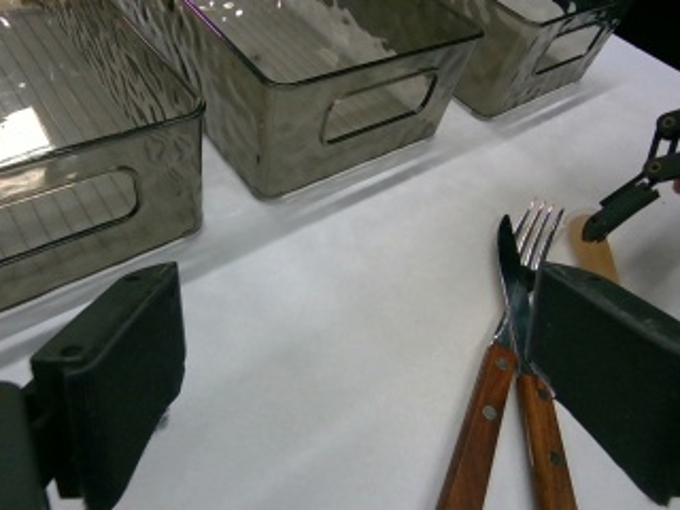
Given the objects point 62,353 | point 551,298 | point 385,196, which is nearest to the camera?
point 62,353

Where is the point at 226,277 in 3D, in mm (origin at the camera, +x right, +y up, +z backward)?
(-57, -11, -226)

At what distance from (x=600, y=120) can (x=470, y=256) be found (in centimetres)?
22.4

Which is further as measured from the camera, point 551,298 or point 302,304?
point 302,304

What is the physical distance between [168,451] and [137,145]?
118mm

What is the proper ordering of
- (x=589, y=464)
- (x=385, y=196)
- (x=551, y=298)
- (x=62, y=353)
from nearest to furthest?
(x=62, y=353), (x=551, y=298), (x=589, y=464), (x=385, y=196)

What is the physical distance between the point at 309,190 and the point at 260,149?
50mm

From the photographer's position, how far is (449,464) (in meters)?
0.193

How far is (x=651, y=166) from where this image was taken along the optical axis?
9.24 inches

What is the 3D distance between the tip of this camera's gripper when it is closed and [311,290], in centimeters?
12.2

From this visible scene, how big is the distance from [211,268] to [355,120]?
6.08 inches

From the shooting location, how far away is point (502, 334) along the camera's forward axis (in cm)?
23.4

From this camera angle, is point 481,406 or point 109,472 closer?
point 109,472

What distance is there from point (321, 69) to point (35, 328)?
266 mm

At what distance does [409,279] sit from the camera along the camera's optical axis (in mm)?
249

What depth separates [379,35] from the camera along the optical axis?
338 millimetres

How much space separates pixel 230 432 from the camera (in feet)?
0.599

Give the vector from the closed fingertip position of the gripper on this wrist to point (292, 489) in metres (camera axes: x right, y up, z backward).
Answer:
(-0.024, -0.084, -0.062)

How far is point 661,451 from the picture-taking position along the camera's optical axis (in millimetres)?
69

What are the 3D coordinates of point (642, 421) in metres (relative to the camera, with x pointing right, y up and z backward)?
(0.046, -0.025, -0.072)

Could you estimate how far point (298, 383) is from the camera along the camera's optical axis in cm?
20.1

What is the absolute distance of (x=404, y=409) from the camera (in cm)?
20.4

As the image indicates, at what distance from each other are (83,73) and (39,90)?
0.031 m

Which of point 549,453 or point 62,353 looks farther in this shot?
point 549,453

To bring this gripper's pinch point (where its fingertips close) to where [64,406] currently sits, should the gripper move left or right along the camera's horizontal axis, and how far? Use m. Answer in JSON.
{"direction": "left", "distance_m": 0.043}

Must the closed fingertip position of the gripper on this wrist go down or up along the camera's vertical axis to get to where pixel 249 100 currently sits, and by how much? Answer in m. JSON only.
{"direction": "up", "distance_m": 0.081}

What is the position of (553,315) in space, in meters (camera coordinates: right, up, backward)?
(0.041, -0.012, -0.090)
